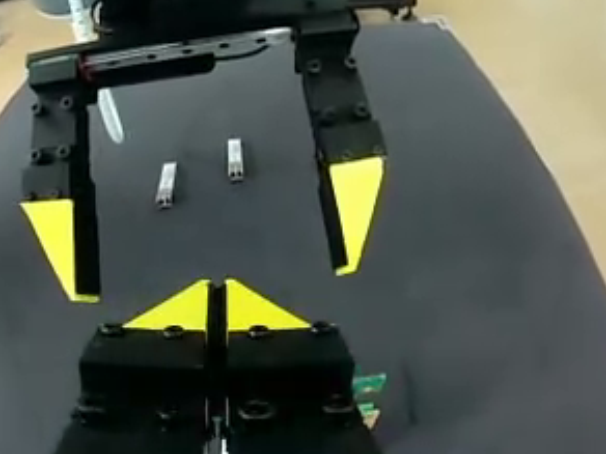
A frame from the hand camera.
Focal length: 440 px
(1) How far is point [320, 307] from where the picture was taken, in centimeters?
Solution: 31.9 centimeters
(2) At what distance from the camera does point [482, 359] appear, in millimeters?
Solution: 282 millimeters
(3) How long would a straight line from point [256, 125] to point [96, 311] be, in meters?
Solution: 0.259 meters
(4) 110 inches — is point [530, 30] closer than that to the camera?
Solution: Yep
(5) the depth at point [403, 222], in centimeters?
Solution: 36.7 centimeters
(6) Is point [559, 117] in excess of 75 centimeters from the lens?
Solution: Yep
